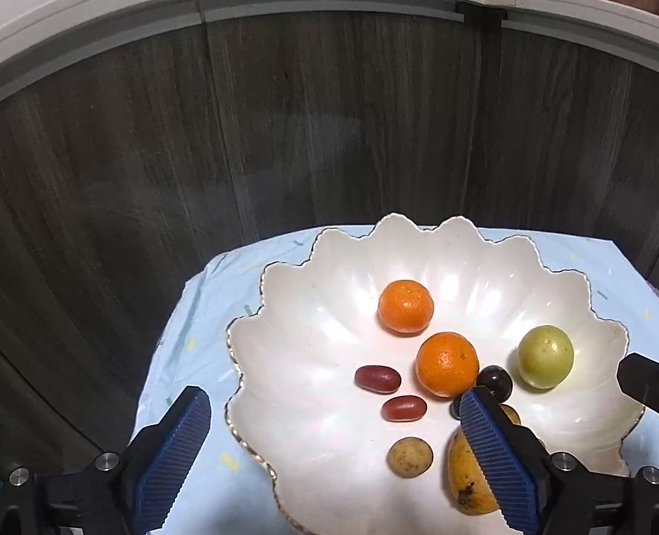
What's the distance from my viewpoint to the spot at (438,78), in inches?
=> Around 18.5 in.
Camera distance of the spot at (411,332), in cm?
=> About 27.3 cm.
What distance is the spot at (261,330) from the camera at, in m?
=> Roughly 0.233 m.
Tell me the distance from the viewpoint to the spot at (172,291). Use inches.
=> It's 17.0 in away.
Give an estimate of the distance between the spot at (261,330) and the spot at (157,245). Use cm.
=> That's roughly 23.6 cm.
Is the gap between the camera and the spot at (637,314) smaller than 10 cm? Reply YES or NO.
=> NO
